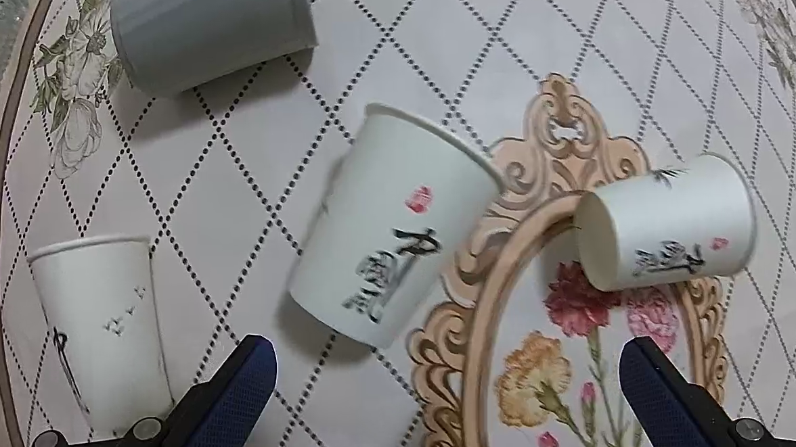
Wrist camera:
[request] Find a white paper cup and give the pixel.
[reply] (390, 228)
